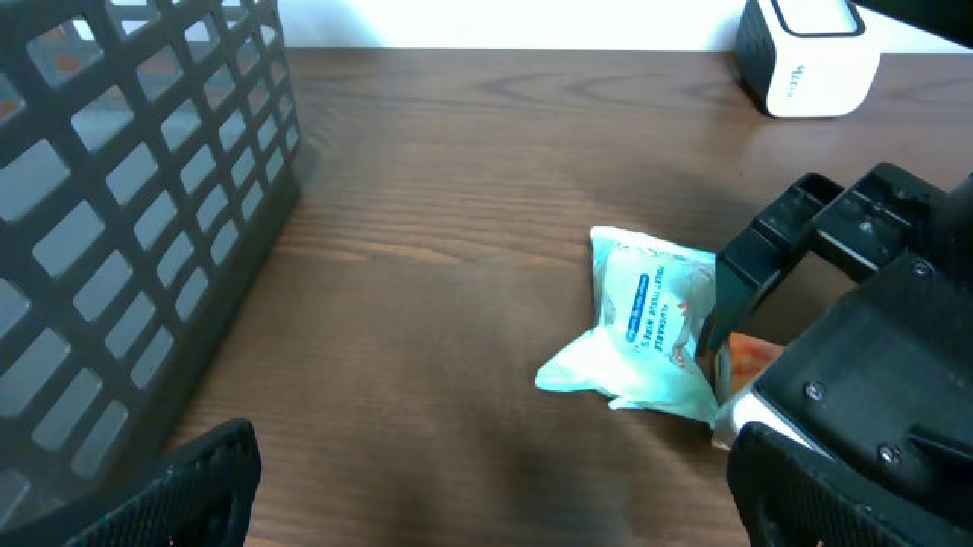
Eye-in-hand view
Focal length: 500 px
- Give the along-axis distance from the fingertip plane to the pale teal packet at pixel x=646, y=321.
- Around 12.8 centimeters forward.
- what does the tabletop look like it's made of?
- dark brown wood or wood-look laminate
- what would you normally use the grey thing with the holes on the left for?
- it looks like a basket, so it's for holding or storing things.
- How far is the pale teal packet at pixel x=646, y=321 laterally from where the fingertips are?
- Just about 7.4 centimeters to the right.
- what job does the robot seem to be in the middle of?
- it looks like it's picking up small items from the table, maybe to put them in the basket.
